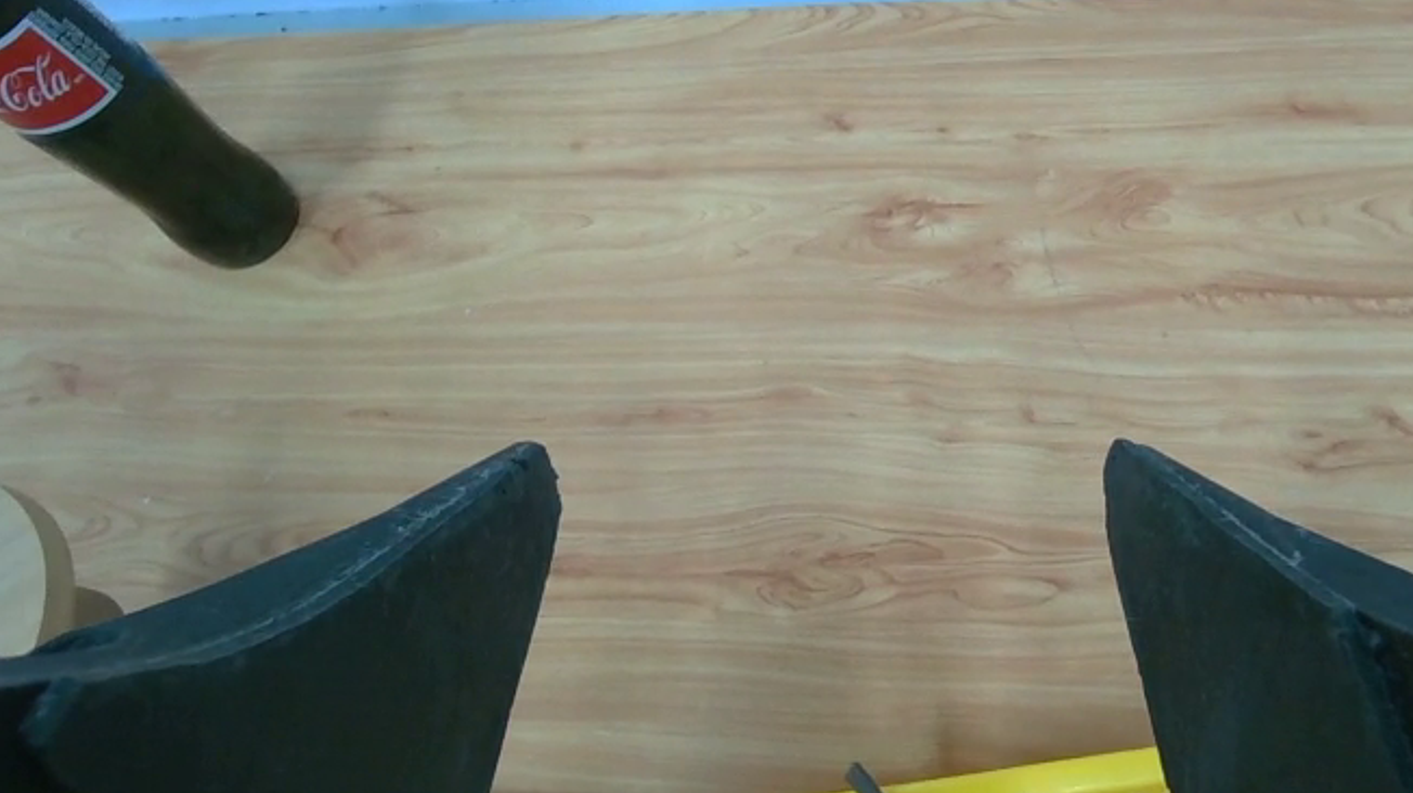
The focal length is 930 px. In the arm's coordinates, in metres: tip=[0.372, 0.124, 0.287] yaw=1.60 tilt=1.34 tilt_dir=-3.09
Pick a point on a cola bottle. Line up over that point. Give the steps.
Cola bottle: at (20, 44)
Where the gripper would land: (891, 681)
Offset right in the picture ~ -0.336 m
Offset up in the picture ~ 0.227 m
Picture right, in the arm's axes = (cos(yaw), sin(yaw)) = (cos(1.60), sin(1.60)) = (-0.029, 1.000)
Picture up, in the arm's axes = (-sin(yaw), cos(yaw)) = (-1.000, -0.029)
Move = offset right * picture right + offset up * picture up = -0.336 * (-0.029, 1.000) + 0.227 * (-1.000, -0.029) = (-0.217, -0.343) m
Target = tip + move = (0.372, 0.124) + (-0.217, -0.343) = (0.155, -0.219) m
Length of the move = sqrt((-0.217)**2 + (-0.343)**2) = 0.406 m
Lined up to begin with (within 0.02 m)? 0.406 >= 0.02, so no
